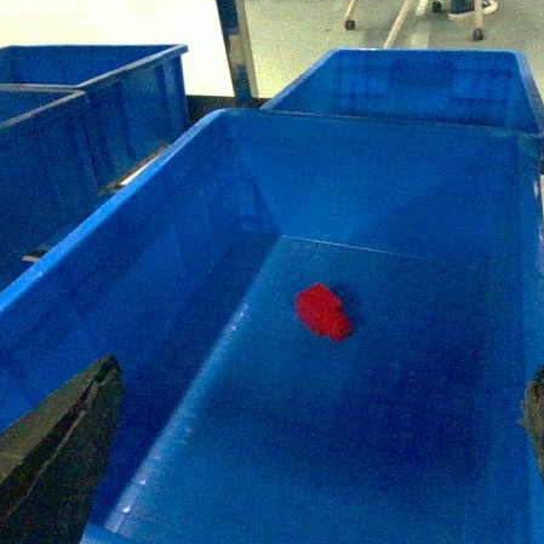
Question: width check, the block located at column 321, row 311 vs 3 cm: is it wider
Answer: yes

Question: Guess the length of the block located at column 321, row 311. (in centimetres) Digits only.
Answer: 6.4

